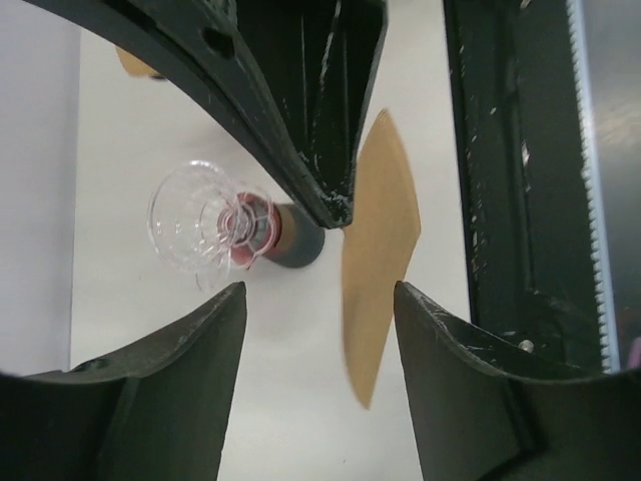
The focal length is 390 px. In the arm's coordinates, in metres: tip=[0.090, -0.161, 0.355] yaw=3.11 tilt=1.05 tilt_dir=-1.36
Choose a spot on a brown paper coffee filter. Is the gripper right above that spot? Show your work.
Brown paper coffee filter: pixel (382, 235)
Where the gripper would land: (438, 288)
Error right in the picture ≈ 0.020 m, ignoring height (the point only appears left of the landing spot because of the viewpoint)
Error up in the picture ≈ 0.022 m
Picture right, in the arm's axes = (cos(yaw), sin(yaw)) = (cos(3.11), sin(3.11)) = (-1.000, 0.032)
Picture up, in the arm's axes = (-sin(yaw), cos(yaw)) = (-0.032, -1.000)
Move = error right * picture right + error up * picture up = 0.020 * (-1.000, 0.032) + 0.022 * (-0.032, -1.000) = (-0.021, -0.021) m
Target = tip + move = (0.090, -0.161) + (-0.021, -0.021) = (0.069, -0.182) m
Length of the move = sqrt((-0.021)^2 + (-0.021)^2) = 0.030 m
Lined up (within 0.02 m)? 0.030 >= 0.02, so no
